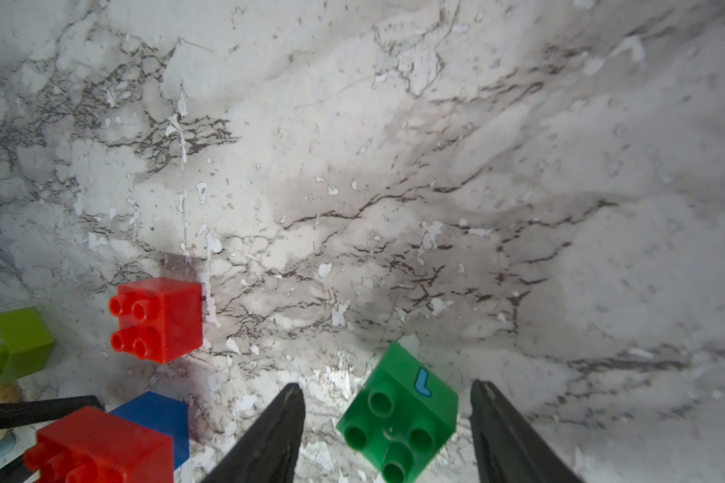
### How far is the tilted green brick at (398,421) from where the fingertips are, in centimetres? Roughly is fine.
It measures 1cm.

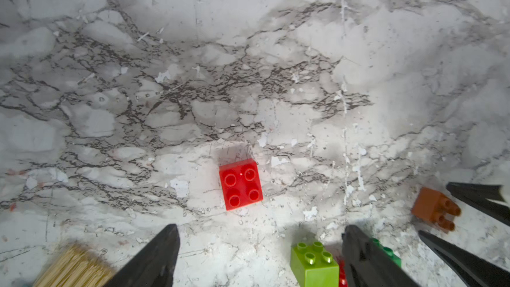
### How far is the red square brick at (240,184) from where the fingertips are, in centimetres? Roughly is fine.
It measures 7cm.

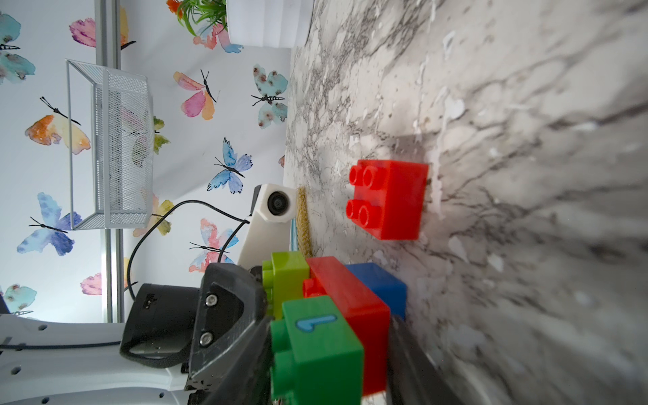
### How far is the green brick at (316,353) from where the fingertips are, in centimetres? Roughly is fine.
It measures 4cm.

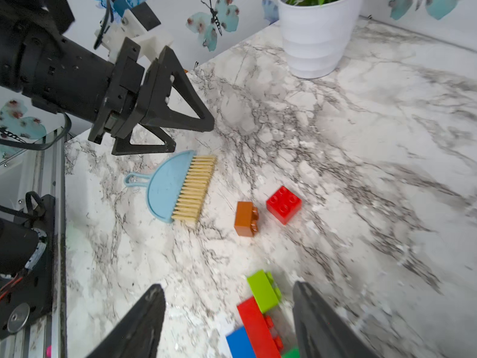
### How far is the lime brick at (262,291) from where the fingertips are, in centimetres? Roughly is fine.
It measures 12cm.

